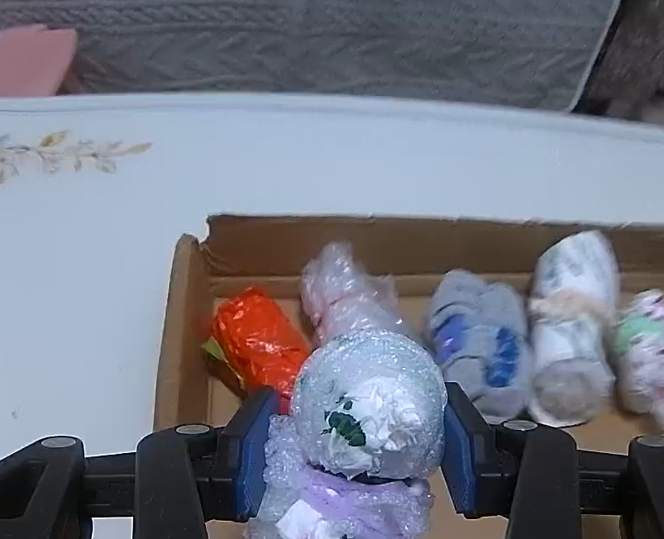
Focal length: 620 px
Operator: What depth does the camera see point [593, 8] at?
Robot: Its depth is about 944 mm.
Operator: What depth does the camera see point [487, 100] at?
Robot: Its depth is about 1091 mm.
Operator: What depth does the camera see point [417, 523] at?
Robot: Its depth is about 123 mm.
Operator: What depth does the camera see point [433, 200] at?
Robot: Its depth is about 355 mm.
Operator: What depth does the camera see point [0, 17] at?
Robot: Its depth is about 893 mm.
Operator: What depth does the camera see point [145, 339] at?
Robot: Its depth is about 279 mm.
